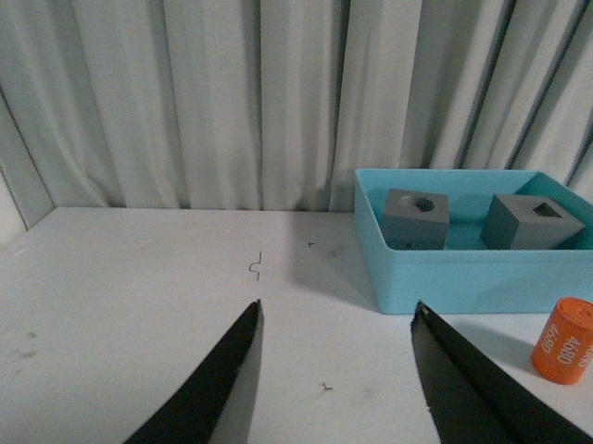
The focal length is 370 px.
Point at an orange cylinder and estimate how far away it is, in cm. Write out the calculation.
Position in the image: (564, 341)
Edges: (550, 380), (588, 302)
Span in pixels = sqrt((588 - 550)^2 + (380 - 302)^2) = 87 px
Real span: about 9.0 cm
Distance from the camera = focal length * real span / span in pixels = 370 * 9.0 / 87 = 38.3 cm
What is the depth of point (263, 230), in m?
0.623
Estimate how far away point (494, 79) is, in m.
0.555
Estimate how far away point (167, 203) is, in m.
0.669
